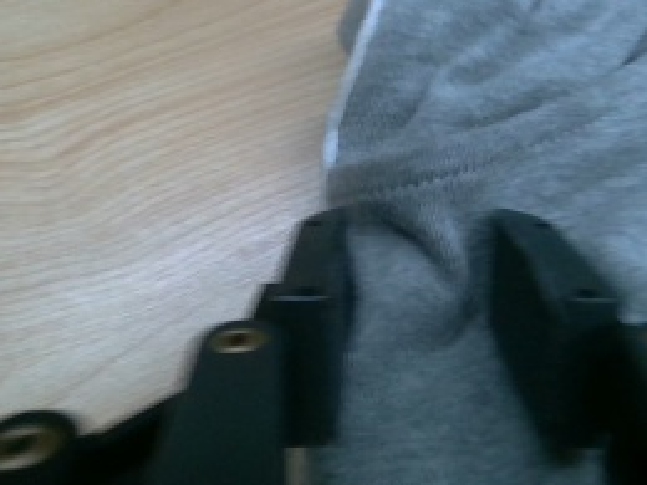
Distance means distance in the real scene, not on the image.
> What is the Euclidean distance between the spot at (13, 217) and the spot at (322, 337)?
Around 8.8 cm
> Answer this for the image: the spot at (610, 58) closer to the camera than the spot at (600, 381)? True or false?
False
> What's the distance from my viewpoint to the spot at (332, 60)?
Around 13.7 cm
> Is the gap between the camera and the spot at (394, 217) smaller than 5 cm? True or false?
False
